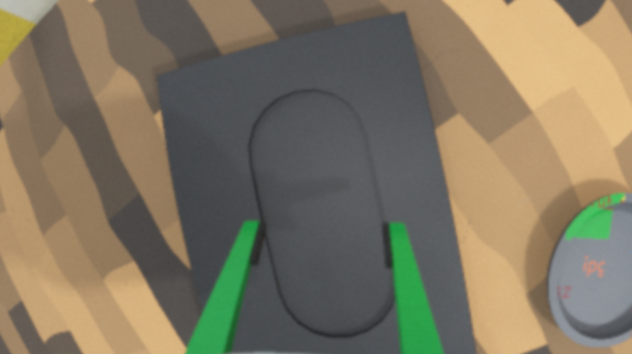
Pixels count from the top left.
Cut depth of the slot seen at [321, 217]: 0.4 centimeters
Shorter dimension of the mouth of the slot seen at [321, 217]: 5.2 centimeters
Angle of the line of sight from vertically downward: 9 degrees
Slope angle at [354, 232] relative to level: 0 degrees
